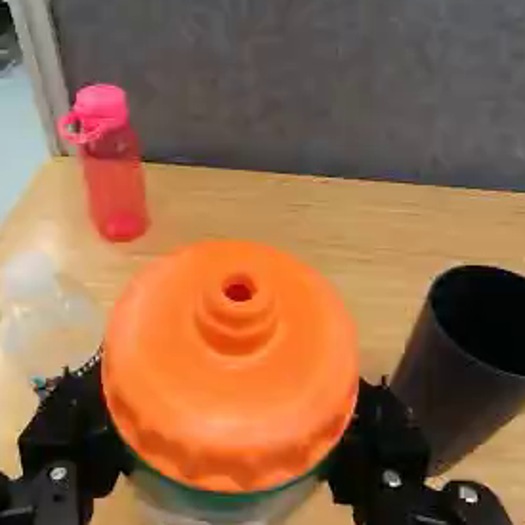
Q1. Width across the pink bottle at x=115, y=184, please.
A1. Somewhere near 0.06 m.

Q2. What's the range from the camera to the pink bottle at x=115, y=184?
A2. I'd say 0.50 m.

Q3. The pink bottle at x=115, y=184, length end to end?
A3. Maybe 0.17 m.

